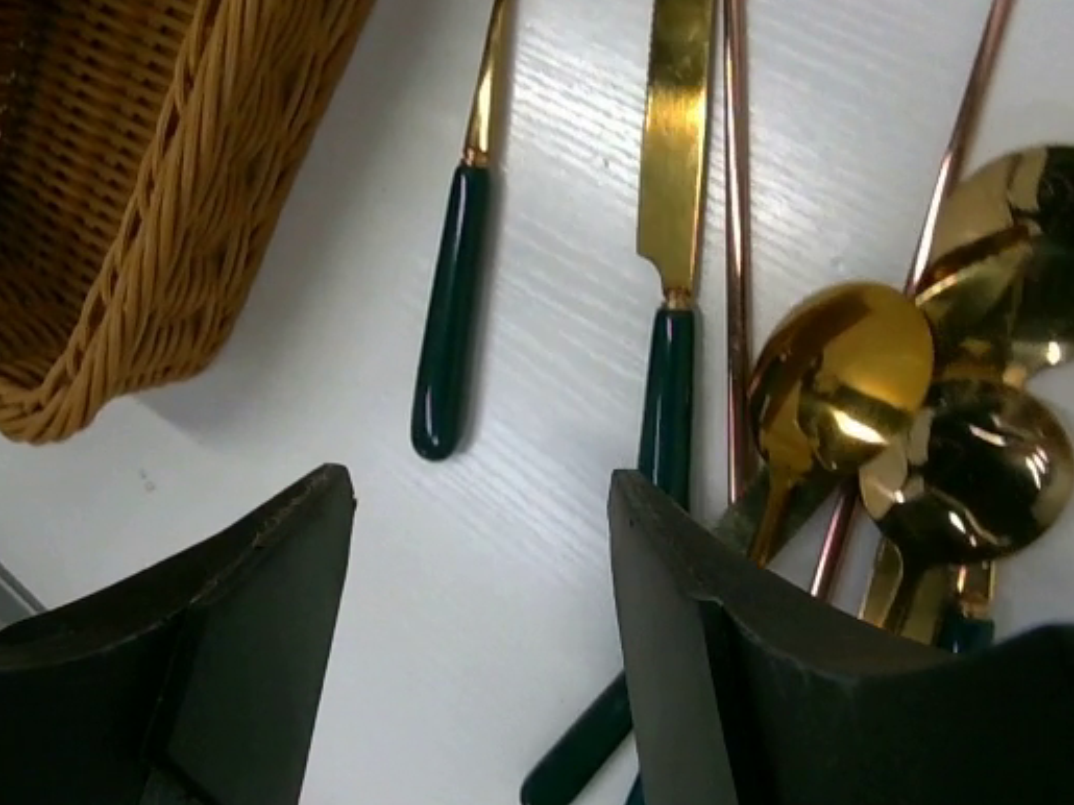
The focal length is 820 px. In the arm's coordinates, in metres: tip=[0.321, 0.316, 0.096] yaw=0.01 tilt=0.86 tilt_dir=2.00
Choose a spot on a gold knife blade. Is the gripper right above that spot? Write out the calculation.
Gold knife blade: at (672, 157)
Where the gripper would land: (614, 425)
Error right in the image ~ 0.016 m
Error up in the image ~ 0.068 m
Image right, in the arm's axes = (cos(yaw), sin(yaw)) = (cos(0.01), sin(0.01)) = (1.000, 0.010)
Image up, in the arm's axes = (-sin(yaw), cos(yaw)) = (-0.010, 1.000)
Move = error right * image right + error up * image up = 0.016 * (1.000, 0.010) + 0.068 * (-0.010, 1.000) = (0.015, 0.068) m
New position = tip + move = (0.321, 0.316) + (0.015, 0.068) = (0.336, 0.384) m
Distance to move = sqrt(0.015**2 + 0.068**2) = 0.070 m
Lined up (within 0.02 m)? 0.070 >= 0.02, so no
